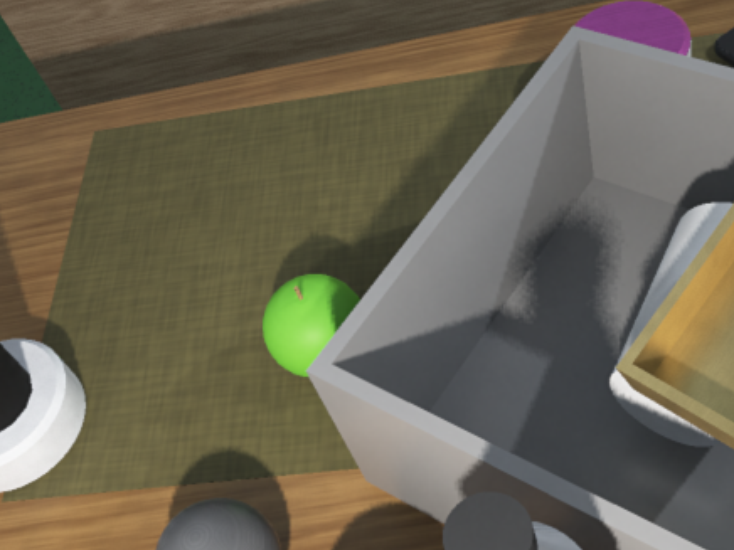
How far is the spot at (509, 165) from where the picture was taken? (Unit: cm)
58.6

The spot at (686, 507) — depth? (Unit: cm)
54.3

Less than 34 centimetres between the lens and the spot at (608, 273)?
no

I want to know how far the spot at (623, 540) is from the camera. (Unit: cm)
43.0

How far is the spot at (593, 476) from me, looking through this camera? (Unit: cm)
56.5

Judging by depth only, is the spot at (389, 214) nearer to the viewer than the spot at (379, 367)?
no

